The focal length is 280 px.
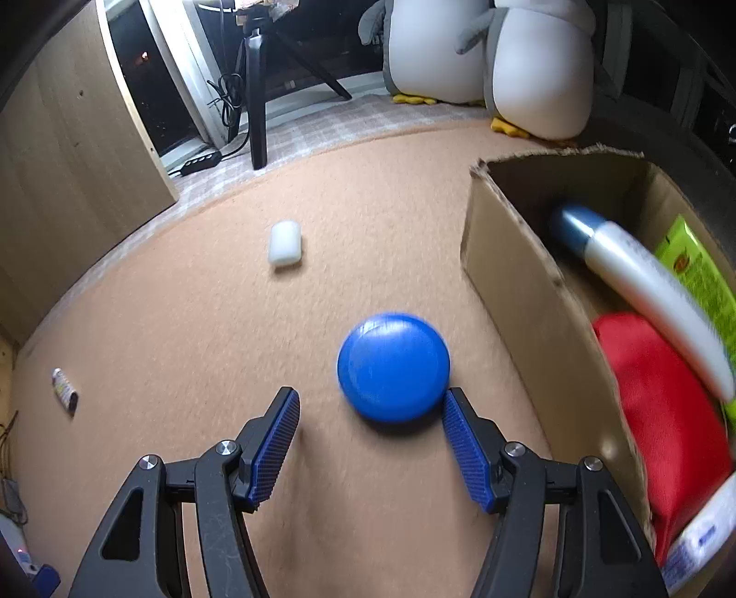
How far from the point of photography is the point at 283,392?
0.111m

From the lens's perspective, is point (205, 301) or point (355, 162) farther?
point (355, 162)

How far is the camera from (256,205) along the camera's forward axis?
0.213 meters

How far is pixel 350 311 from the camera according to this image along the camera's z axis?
0.153 meters

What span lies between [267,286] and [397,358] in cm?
9.7

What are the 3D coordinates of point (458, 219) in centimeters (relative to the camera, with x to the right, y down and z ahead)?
(5.9, -6.6, 17.4)

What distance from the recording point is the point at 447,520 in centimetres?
9.8

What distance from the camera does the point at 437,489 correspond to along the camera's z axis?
4.18 inches

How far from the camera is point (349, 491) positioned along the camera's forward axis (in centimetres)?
11.1

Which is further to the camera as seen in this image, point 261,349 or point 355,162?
point 355,162

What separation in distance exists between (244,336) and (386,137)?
226 mm

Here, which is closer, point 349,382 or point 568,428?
point 568,428

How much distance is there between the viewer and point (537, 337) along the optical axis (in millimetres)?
94

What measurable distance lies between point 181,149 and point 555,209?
48.2 cm

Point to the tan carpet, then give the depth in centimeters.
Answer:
[183, 322], 16.8 centimeters

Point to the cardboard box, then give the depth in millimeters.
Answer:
(520, 294), 98 millimeters

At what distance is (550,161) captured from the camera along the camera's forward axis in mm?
105

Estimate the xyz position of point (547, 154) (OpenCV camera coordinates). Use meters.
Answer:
(0.088, -0.081, 0.102)
